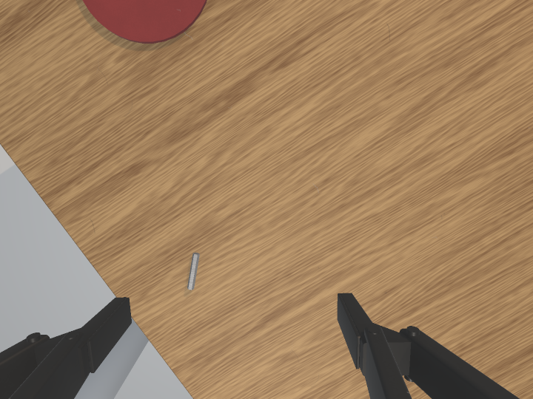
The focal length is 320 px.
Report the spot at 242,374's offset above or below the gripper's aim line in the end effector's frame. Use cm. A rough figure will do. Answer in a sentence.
Looking through the wrist camera, the vertical separation between the gripper's forward line and the spot at 242,374 is 13 centimetres down.
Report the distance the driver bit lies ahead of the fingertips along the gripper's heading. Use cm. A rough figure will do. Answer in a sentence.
In the pointing direction, the distance still to close between the jaws and the driver bit is 11 centimetres.
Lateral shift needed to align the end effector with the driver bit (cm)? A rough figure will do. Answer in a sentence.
To line the gripper up with the driver bit, it needs to move 5 centimetres to the left.
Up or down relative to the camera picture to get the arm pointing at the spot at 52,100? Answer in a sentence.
From the wrist cam's viewpoint, getting the tool on the spot at 52,100 means going up.
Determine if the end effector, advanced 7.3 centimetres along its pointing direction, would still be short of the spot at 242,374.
Yes
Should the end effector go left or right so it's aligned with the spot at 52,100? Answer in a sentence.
To line up with the spot at 52,100, the gripper must shift left.
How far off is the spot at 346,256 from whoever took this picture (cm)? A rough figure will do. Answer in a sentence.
The camera sees the spot at 346,256 at a depth of 29 centimetres.
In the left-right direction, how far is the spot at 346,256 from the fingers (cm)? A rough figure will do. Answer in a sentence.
The sideways correction needed to align the end effector with the spot at 346,256 is 9 centimetres to the right.
